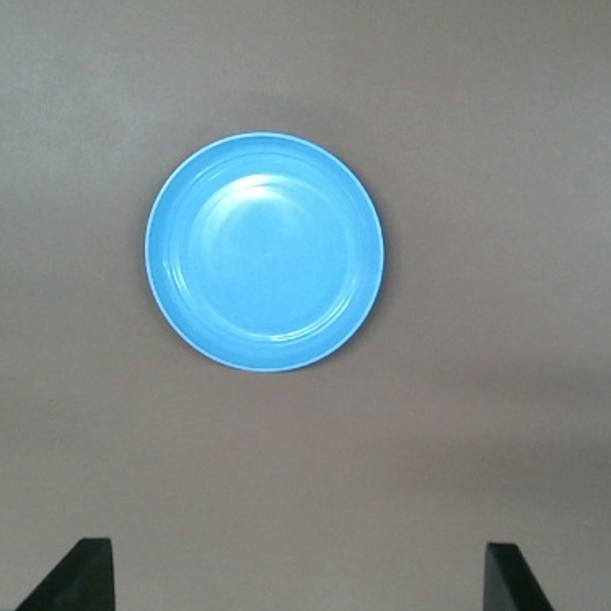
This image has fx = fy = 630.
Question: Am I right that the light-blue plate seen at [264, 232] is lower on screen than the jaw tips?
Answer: no

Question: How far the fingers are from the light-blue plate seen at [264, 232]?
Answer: 403 mm

